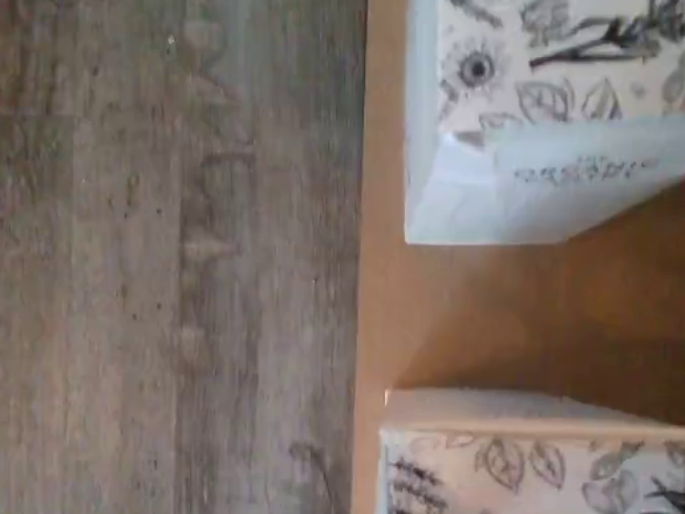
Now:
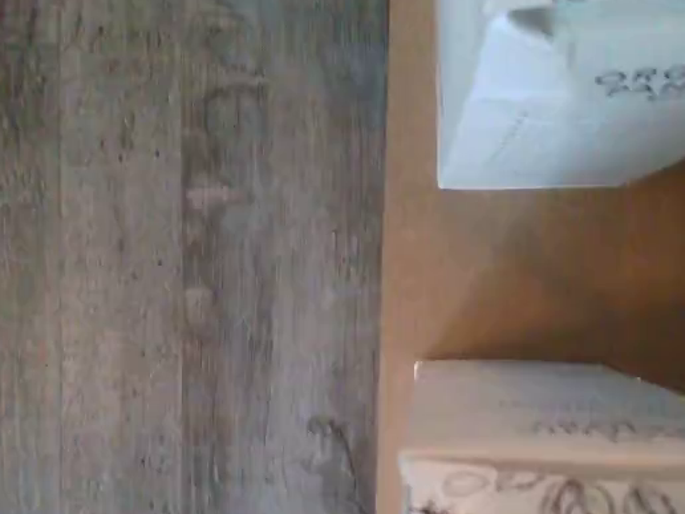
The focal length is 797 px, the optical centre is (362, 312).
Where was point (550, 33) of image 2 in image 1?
[481, 146]
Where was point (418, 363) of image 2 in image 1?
[388, 391]
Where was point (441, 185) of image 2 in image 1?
[408, 240]
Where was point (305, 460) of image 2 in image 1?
[286, 482]
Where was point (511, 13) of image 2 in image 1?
[455, 133]
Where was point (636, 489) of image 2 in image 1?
[538, 444]
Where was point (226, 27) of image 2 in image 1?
[221, 104]
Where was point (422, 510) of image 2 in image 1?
[395, 464]
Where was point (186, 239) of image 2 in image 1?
[182, 286]
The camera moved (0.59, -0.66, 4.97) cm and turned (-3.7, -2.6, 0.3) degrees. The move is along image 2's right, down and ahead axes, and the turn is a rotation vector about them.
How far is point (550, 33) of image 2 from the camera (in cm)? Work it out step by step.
In image 1: (481, 146)
Lens distortion: small
Without the rotation = (481, 146) rotated by (3.7, 2.6, -0.3) degrees = (519, 89)
Disparity in y = 89 - 33 = 56 px
Pixels from centre = 89 - 312 = -223 px
Depth = (focal length · move down - pixels from centre · move ahead) / disparity = (797 · (-0.66) - (-223) · 4.97) / 56 = (-526.02 - (-1108.31)) / 56 = 582.29 / 56 = 10.4 cm
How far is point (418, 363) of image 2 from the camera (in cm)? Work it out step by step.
In image 1: (388, 391)
Lens distortion: small
Without the rotation = (388, 391) rotated by (3.7, 2.6, -0.3) degrees = (424, 339)
Disparity in y = 339 - 363 = -24 px
Pixels from centre = 339 - 312 = 27 px
Depth = (focal length · move down - pixels from centre · move ahead) / disparity = (797 · (-0.66) - 27 · 4.97) / (-24) = (-526.02 - 134.19) / (-24) = -660.21 / (-24) = 27.5 cm
